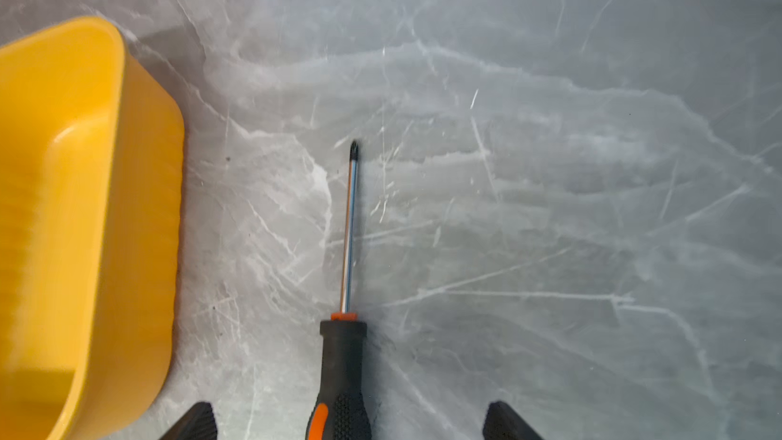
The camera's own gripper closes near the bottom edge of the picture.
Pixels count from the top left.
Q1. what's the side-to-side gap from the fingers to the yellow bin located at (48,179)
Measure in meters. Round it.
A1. Approximately 0.25 m left.

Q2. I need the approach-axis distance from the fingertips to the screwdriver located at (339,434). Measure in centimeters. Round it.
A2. About 3 cm, forward only.

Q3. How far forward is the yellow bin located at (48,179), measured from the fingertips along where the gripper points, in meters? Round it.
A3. Approx. 0.20 m.

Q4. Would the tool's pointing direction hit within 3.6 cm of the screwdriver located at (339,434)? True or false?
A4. false

